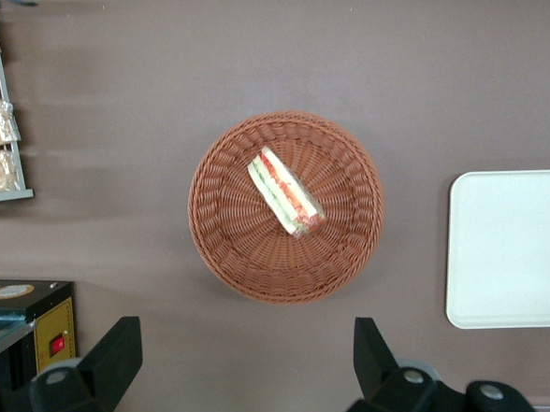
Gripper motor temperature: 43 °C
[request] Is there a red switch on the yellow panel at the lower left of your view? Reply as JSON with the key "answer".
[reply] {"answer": "yes"}
[request] Estimate the distance between the camera and the spot at pixel (x=86, y=148). Round it.
[reply] 0.60 metres
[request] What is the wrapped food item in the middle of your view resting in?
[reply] A round woven basket
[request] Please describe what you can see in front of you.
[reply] I see a round brown woven basket on a plain grey-brown surface, with a wrapped sandwich inside it. A white tray is at the right, and part of a pale rack holding wrapped packages is at the left edge. A black and yellow device is at the lower left, and my dark gripper fingers show along the bottom.
[request] camera to the spot at pixel (x=294, y=248) distance pls
Round it.
[reply] 0.60 metres
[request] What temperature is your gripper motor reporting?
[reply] 43 °C
[request] Looking at this photo, what's the depth of the tray at (x=513, y=248)? Round it.
[reply] 0.60 metres
[request] What's the camera depth reading for the basket at (x=221, y=248)? Round it.
[reply] 0.58 metres
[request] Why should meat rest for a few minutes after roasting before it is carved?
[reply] Resting helps the meat hold on to its juices so that less runs out when it is cut.
